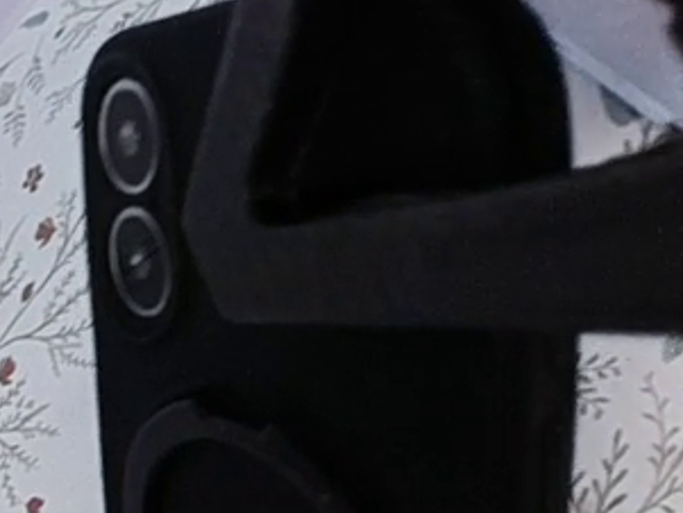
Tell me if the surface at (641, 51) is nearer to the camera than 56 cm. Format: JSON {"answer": true}
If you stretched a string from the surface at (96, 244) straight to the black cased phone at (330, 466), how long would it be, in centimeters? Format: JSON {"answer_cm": 5.0}
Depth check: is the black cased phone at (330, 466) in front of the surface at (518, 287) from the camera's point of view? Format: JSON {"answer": false}
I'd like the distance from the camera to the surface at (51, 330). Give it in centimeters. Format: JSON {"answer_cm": 35.1}
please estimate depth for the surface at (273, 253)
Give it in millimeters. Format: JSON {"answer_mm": 75}
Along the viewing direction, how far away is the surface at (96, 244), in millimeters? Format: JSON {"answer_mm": 110}
